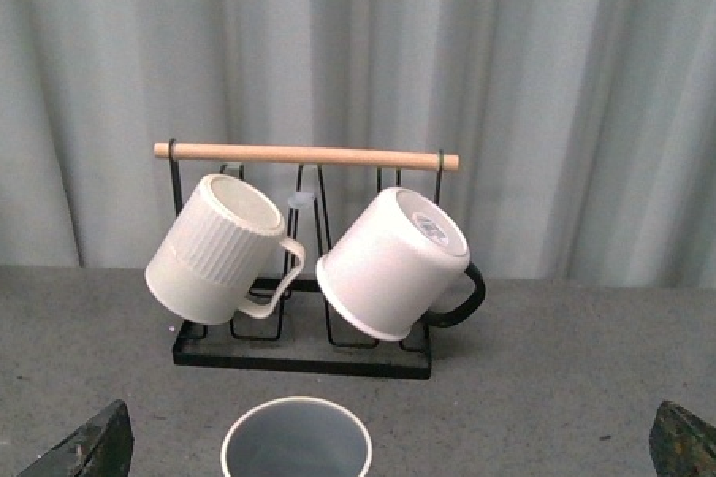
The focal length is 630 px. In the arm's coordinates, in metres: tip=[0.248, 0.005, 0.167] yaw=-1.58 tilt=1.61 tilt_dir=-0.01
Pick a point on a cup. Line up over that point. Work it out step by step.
Cup: at (297, 457)
Going straight down, the gripper lands: below the picture
Offset right in the picture ~ -0.033 m
Offset up in the picture ~ 0.227 m
Picture right, in the arm's axes = (cos(yaw), sin(yaw)) = (cos(-1.58), sin(-1.58)) = (-0.009, -1.000)
Picture up, in the arm's axes = (-sin(yaw), cos(yaw)) = (1.000, -0.009)
Move = offset right * picture right + offset up * picture up = -0.033 * (-0.009, -1.000) + 0.227 * (1.000, -0.009) = (0.227, 0.031) m
New position = tip + move = (0.248, 0.005) + (0.227, 0.031) = (0.475, 0.036) m
Length of the move = sqrt(0.227**2 + 0.031**2) = 0.229 m
Lined up already (within 0.02 m)? 0.229 >= 0.02, so no
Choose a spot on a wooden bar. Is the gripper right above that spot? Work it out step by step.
Wooden bar: at (219, 152)
Going straight down, the gripper lands: below the picture
Offset right in the picture ~ -0.102 m
Offset up in the picture ~ 0.430 m
Picture right, in the arm's axes = (cos(yaw), sin(yaw)) = (cos(-1.58), sin(-1.58)) = (-0.009, -1.000)
Picture up, in the arm's axes = (-sin(yaw), cos(yaw)) = (1.000, -0.009)
Move = offset right * picture right + offset up * picture up = -0.102 * (-0.009, -1.000) + 0.430 * (1.000, -0.009) = (0.431, 0.098) m
New position = tip + move = (0.248, 0.005) + (0.431, 0.098) = (0.679, 0.103) m
Length of the move = sqrt(0.431**2 + 0.098**2) = 0.442 m
Lined up (within 0.02 m)? 0.442 >= 0.02, so no
